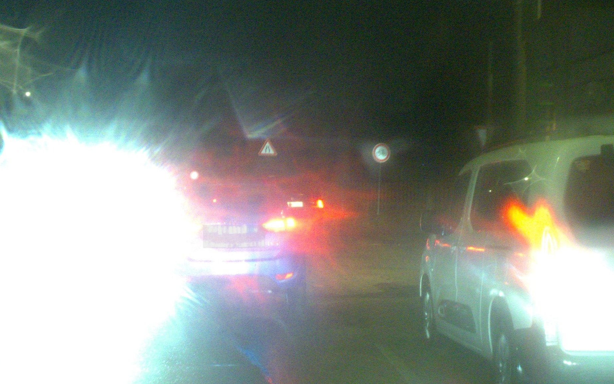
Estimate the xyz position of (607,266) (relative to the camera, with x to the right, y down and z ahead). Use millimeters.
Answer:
(1655, 408, 6251)

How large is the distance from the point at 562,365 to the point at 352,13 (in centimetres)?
3019

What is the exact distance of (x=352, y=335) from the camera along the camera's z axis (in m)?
12.5

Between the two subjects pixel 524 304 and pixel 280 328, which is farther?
pixel 280 328

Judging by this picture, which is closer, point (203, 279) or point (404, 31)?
point (203, 279)

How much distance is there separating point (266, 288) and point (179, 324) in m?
1.02

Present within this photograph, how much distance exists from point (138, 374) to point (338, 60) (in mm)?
26371

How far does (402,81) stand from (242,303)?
79.0 ft

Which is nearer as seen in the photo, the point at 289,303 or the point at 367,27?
the point at 289,303

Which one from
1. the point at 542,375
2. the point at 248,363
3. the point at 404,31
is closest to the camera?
the point at 542,375

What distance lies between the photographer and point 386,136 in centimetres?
3609

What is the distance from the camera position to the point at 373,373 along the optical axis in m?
10.3

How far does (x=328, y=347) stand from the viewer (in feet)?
40.7

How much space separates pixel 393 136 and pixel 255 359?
24169 millimetres

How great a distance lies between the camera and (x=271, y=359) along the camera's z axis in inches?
489

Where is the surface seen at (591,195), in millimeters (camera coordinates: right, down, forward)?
(1600, 21, 6380)

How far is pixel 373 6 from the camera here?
38.9 metres

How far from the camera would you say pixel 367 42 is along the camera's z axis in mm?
35871

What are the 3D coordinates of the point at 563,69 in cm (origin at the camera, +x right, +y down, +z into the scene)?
(1022, -487, 4530)

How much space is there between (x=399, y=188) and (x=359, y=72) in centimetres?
387

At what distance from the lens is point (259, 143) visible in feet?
163

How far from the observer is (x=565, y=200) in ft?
21.2

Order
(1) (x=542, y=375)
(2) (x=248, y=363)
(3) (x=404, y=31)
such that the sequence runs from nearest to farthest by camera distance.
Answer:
1. (1) (x=542, y=375)
2. (2) (x=248, y=363)
3. (3) (x=404, y=31)
